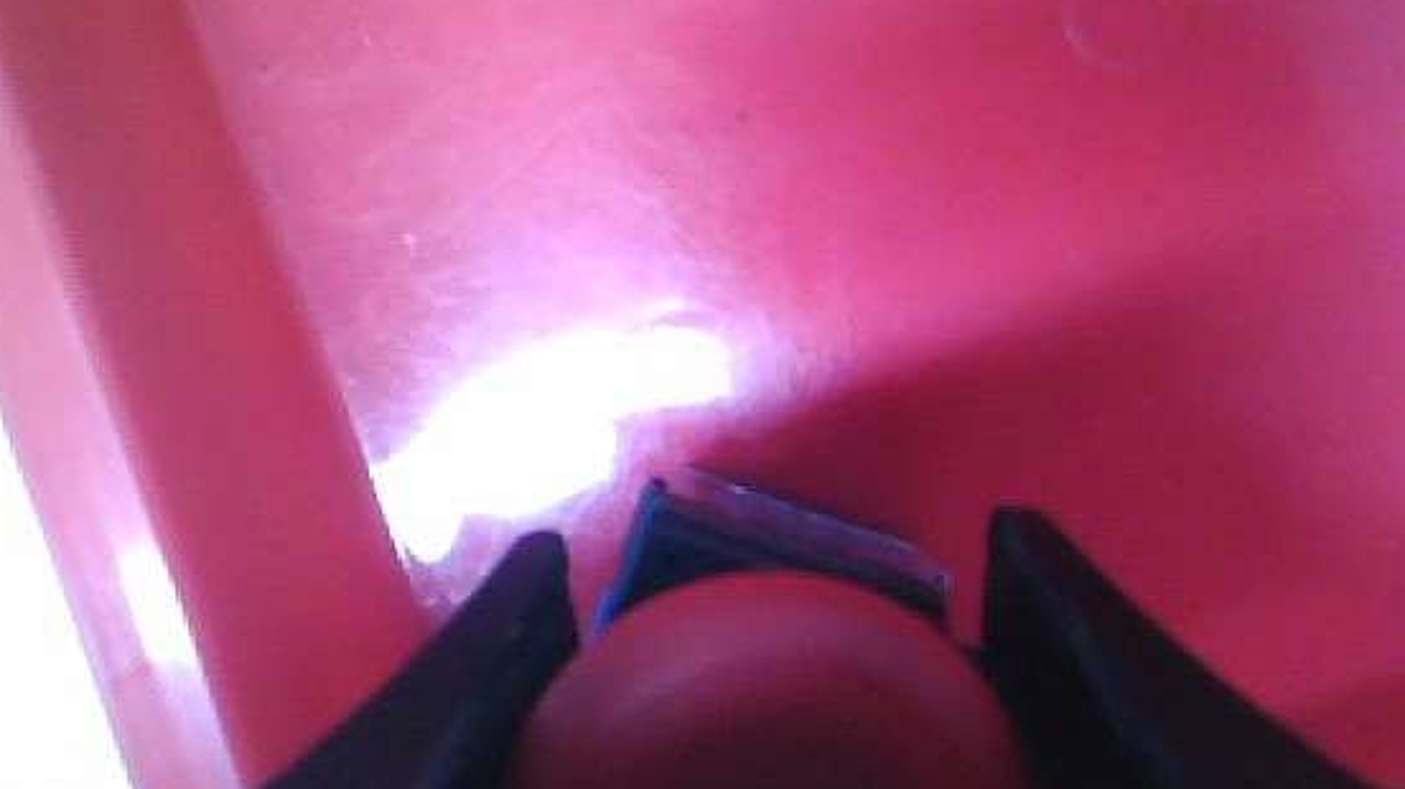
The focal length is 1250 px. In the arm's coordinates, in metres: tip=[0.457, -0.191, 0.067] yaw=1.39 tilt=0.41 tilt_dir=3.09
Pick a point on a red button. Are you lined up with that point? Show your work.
Red button: at (772, 741)
Where the gripper would land: (800, 625)
Error right in the image ~ 0.000 m
Error up in the image ~ 0.000 m
Image right, in the arm's axes = (cos(yaw), sin(yaw)) = (cos(1.39), sin(1.39)) = (0.180, 0.984)
Image up, in the arm's axes = (-sin(yaw), cos(yaw)) = (-0.984, 0.180)
Move = error right * image right + error up * image up = 0.000 * (0.180, 0.984) + 0.000 * (-0.984, 0.180) = (0.000, 0.000) m
Target = tip + move = (0.457, -0.191) + (0.000, 0.000) = (0.457, -0.191) m
Distance to move = sqrt(0.000**2 + 0.000**2) = 0.000 m
Lined up (within 0.02 m)? 0.000 < 0.02, so yes
